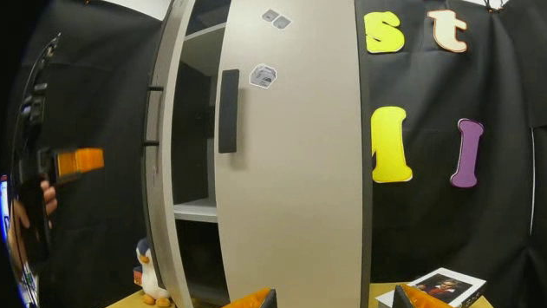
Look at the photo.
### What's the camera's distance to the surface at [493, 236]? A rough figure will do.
0.68 m

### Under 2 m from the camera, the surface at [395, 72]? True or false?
true

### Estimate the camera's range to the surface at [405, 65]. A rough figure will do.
0.82 m

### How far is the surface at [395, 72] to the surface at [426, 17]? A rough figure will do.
0.41 m

